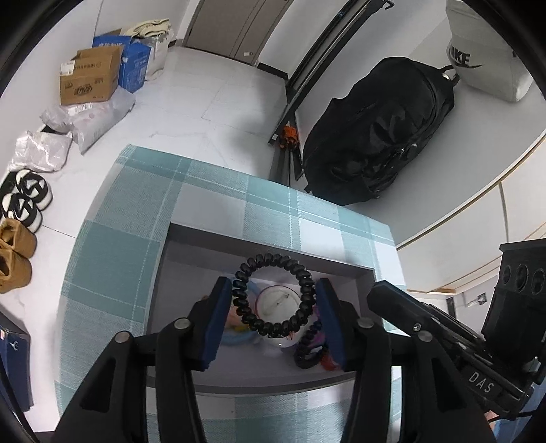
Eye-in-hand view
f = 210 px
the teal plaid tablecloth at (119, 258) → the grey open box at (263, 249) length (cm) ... 12
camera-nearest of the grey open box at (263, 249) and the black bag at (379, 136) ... grey open box
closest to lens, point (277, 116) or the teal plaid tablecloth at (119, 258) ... teal plaid tablecloth at (119, 258)
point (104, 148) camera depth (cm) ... 60
